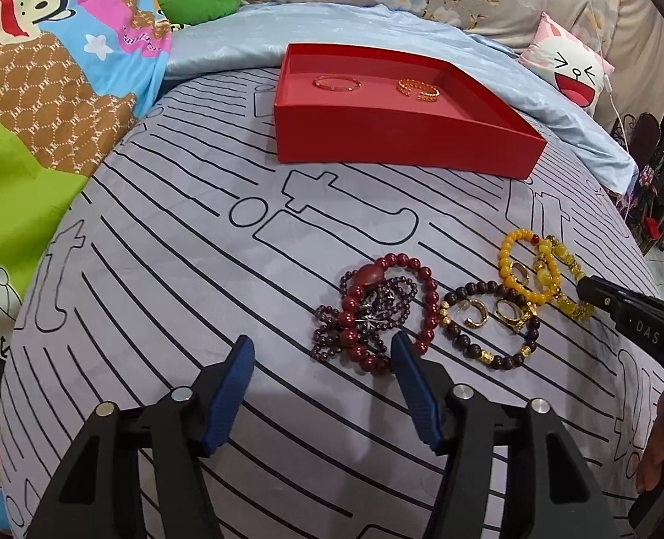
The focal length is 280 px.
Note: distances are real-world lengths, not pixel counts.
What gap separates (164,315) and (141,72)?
1.311ft

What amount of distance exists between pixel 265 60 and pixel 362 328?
0.397 metres

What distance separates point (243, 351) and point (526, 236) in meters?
0.211

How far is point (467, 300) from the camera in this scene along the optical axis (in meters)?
0.150

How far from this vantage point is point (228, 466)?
0.095 meters

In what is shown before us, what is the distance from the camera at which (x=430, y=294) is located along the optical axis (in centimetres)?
14.6

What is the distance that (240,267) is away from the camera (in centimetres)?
15.1

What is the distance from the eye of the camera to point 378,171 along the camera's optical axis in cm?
20.4

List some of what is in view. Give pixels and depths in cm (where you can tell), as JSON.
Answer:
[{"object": "thin rose-gold bangle", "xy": [337, 83]}, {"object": "grey line-patterned bedsheet", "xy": [173, 260], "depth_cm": 14.9}, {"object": "purple small-bead strand", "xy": [365, 314]}, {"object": "gold chain-link cuff", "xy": [425, 88]}]

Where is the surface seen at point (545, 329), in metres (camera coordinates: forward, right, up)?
(0.143, 0.140, -0.040)

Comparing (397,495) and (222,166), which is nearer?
(397,495)

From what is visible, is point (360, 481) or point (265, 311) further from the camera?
point (265, 311)

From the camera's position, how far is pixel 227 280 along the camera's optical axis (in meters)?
0.145

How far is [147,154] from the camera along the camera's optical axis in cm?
20.5

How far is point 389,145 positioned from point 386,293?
118 mm

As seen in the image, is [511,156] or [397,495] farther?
[511,156]

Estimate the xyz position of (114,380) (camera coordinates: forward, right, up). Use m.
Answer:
(0.106, -0.112, -0.059)

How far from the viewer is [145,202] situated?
0.564 feet
